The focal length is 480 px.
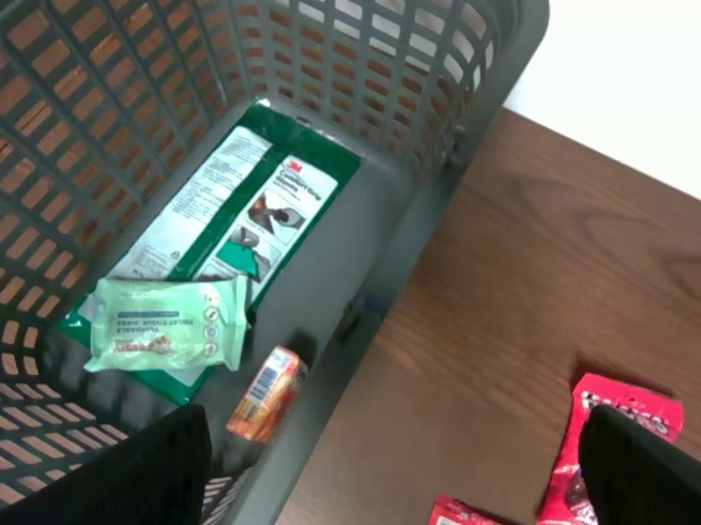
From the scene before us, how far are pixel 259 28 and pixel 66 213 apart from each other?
0.777 feet

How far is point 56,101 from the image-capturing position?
0.35 m

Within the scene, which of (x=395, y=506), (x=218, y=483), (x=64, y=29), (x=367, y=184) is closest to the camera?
(x=64, y=29)

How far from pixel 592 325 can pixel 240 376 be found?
368mm

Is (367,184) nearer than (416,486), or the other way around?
(416,486)

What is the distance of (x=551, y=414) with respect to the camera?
0.46 meters

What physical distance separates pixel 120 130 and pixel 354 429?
1.103 feet

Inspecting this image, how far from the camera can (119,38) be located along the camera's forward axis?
14.48 inches

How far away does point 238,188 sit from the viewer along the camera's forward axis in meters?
0.49

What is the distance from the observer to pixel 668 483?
0.206 feet

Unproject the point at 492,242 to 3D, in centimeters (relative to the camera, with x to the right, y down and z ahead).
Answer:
(16.1, -2.2, 52.5)

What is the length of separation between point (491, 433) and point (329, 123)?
0.36m

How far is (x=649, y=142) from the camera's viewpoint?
522mm

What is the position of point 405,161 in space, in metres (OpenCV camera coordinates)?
(0.059, -0.108, 0.502)

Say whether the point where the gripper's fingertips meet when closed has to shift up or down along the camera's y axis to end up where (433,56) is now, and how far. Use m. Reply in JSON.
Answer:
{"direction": "up", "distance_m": 0.200}

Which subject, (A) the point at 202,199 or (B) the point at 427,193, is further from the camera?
(A) the point at 202,199

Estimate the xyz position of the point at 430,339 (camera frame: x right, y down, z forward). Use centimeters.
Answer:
(8.3, 7.9, 48.7)

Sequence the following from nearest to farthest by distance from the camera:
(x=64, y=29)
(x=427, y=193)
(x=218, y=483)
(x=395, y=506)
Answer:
(x=427, y=193) < (x=64, y=29) < (x=218, y=483) < (x=395, y=506)

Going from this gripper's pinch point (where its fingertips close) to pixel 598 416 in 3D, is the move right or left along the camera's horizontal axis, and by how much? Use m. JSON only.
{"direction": "right", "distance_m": 0.039}

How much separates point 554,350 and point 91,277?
0.46 m

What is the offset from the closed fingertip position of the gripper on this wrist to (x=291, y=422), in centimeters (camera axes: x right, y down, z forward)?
(-3.1, 3.1, 9.8)

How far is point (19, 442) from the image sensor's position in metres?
0.30

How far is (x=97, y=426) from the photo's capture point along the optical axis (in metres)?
0.39

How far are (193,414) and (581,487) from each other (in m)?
0.44

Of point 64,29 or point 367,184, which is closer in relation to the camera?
point 64,29

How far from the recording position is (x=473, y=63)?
34.1 centimetres

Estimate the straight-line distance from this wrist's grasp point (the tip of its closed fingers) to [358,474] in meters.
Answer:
0.38
